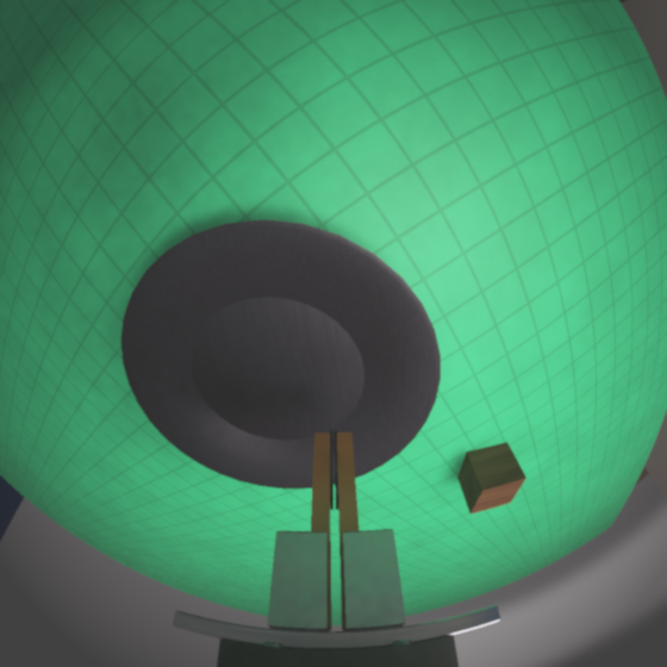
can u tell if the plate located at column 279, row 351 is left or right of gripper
left
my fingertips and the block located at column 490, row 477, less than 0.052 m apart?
no
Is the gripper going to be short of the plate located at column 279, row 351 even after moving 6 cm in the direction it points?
no
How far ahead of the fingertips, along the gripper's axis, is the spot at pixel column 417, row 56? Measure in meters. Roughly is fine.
about 0.04 m
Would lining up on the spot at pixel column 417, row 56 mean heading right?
yes
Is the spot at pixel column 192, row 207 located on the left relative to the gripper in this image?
yes
